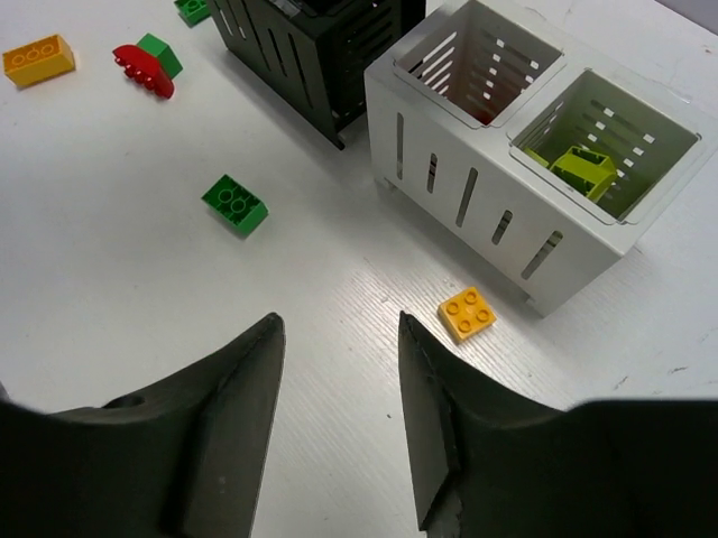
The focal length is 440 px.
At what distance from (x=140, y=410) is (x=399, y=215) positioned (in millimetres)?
334

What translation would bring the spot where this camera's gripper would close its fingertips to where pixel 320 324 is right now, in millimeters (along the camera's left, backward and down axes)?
(26, -211, 24)

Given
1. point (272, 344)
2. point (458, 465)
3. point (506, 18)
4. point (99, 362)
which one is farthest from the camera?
point (99, 362)

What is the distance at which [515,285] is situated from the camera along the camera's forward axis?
1.168ft

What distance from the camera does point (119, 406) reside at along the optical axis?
0.241 feet

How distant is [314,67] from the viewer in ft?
1.06

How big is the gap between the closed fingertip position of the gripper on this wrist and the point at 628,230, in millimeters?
171

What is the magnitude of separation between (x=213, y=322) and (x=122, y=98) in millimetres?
277

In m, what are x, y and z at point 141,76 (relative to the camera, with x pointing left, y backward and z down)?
(0.220, -0.441, -0.202)

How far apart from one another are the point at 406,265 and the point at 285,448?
174 millimetres

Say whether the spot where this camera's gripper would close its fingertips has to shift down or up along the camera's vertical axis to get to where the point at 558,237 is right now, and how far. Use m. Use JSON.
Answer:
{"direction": "up", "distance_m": 0.039}

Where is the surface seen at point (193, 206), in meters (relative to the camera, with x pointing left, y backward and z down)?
(0.155, -0.409, -0.064)

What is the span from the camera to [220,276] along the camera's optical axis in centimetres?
38.3

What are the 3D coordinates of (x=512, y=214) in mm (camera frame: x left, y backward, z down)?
(-95, -274, -38)

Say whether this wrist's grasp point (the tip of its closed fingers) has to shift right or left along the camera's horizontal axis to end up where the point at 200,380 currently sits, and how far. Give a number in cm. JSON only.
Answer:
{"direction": "left", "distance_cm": 2.6}

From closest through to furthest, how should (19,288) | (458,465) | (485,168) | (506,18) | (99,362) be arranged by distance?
(458,465) → (485,168) → (506,18) → (99,362) → (19,288)

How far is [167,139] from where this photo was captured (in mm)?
438

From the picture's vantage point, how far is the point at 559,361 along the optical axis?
1.094 ft

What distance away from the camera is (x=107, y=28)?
0.50 meters

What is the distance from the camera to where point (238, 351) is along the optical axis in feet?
0.35

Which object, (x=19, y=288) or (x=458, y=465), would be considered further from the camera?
(x=19, y=288)

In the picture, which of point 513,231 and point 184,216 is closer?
point 513,231

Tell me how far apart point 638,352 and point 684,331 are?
4.0 cm

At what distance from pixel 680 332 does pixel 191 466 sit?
0.38m

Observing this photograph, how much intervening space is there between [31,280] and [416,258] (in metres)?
0.35

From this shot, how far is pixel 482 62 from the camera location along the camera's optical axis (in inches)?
12.75

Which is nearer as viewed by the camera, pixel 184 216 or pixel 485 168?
pixel 485 168
